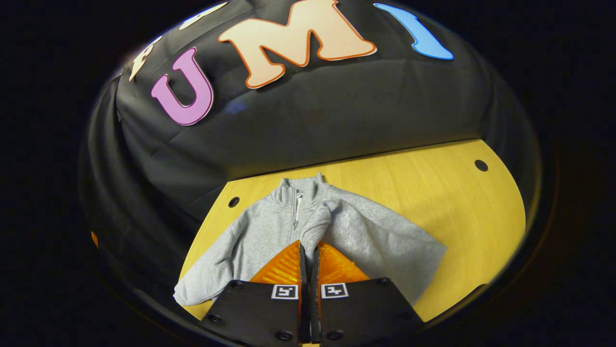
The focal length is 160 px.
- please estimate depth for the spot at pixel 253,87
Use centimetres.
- The camera is 34.0 cm from the spot at pixel 253,87.
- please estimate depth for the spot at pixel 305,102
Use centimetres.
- The camera is 37.1 cm from the spot at pixel 305,102.
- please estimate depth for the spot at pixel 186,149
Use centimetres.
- The camera is 49.7 cm from the spot at pixel 186,149.
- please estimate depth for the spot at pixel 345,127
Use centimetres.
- The camera is 41.0 cm from the spot at pixel 345,127.
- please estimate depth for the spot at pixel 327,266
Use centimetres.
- The camera is 9.4 cm from the spot at pixel 327,266.
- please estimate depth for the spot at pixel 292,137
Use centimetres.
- The camera is 45.4 cm from the spot at pixel 292,137.
